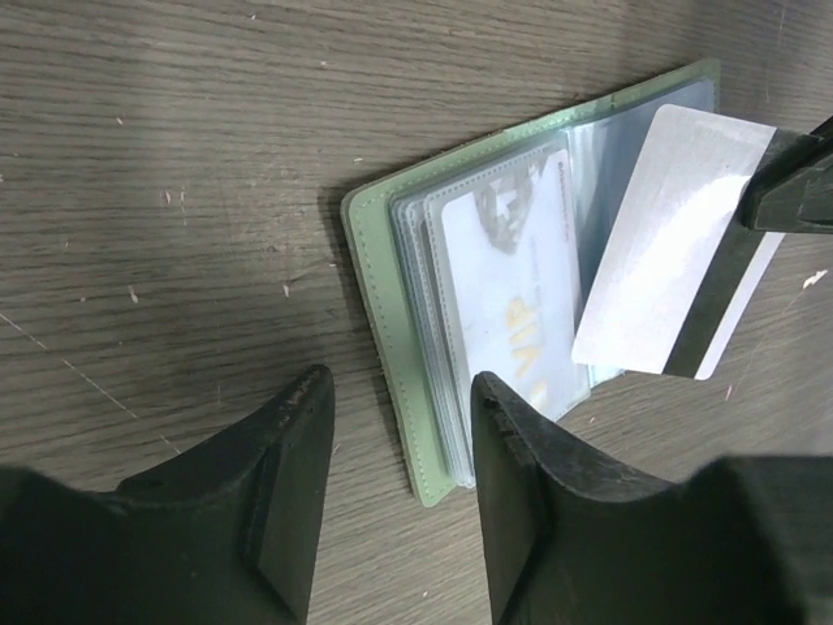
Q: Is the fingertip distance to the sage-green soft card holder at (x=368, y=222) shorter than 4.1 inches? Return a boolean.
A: true
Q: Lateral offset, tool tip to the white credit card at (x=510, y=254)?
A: 1.2 inches right
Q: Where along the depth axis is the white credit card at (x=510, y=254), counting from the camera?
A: 6.3 inches
